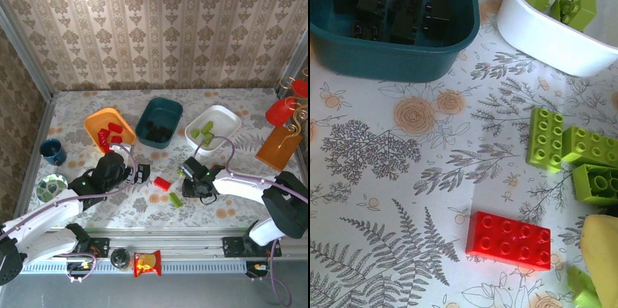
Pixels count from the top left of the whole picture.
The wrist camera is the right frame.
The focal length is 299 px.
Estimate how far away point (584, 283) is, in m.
0.23
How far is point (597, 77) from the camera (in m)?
0.37
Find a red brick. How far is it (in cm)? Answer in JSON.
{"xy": [509, 238], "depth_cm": 23.1}
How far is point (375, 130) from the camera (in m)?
0.27
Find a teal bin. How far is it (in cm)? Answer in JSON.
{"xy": [379, 64], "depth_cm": 26.3}
